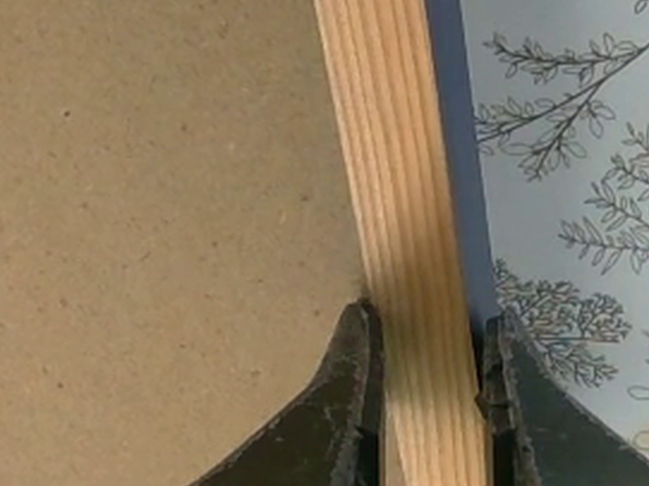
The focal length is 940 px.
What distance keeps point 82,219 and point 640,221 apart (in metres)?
0.137

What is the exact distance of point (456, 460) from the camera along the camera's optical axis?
0.151 metres

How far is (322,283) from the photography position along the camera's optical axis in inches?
6.02

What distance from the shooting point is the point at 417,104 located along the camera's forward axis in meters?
0.118

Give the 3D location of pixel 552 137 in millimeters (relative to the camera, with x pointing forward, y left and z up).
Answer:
(222, -55, 26)

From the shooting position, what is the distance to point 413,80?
11.7 cm

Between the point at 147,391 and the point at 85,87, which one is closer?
the point at 85,87

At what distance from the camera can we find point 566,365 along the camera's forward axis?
256 millimetres

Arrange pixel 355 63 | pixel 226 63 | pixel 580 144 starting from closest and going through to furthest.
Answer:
pixel 355 63
pixel 226 63
pixel 580 144

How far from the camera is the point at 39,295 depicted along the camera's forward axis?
0.171 meters

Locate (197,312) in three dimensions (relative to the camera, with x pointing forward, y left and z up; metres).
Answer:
(0.162, 0.021, -0.012)

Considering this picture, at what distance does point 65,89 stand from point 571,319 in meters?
0.151

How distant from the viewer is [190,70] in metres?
0.141

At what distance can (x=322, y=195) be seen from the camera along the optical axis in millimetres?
144

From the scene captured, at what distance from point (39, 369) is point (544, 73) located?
0.410ft

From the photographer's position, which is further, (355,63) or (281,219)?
(281,219)

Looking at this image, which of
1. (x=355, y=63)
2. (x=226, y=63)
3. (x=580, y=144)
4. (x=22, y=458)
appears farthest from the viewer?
(x=580, y=144)

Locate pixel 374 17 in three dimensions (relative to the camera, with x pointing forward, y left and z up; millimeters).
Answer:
(114, -6, 28)

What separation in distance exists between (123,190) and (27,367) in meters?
0.046

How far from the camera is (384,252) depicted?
13.1 centimetres

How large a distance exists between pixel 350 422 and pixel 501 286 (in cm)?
15.5

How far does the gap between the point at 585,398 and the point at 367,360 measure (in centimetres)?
15.8
